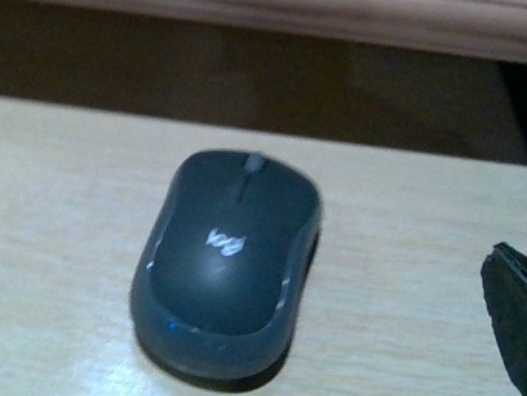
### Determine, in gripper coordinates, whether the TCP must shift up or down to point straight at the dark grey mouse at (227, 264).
down

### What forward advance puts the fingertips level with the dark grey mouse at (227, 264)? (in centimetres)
7.5 cm

